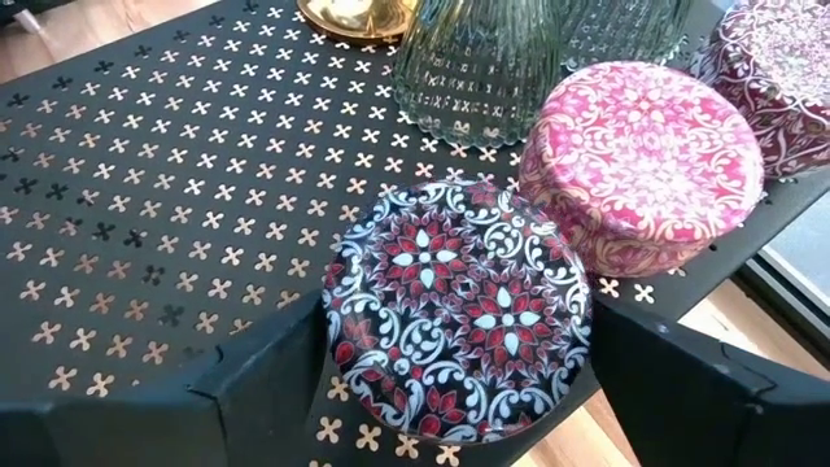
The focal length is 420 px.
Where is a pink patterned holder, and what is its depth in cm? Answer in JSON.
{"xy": [643, 164], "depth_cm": 10.6}
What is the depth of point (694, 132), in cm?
11.0
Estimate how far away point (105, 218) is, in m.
0.141
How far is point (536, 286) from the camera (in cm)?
8.8
